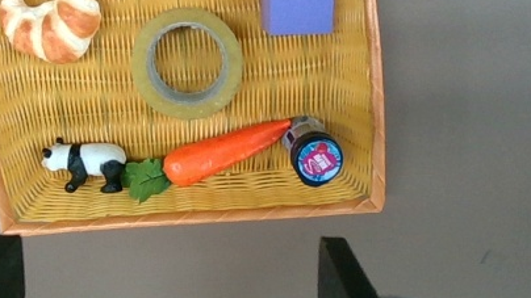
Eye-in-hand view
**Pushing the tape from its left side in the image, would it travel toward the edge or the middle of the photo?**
the middle

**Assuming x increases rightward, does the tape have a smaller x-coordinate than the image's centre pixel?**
yes

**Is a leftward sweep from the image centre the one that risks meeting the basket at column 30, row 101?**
yes

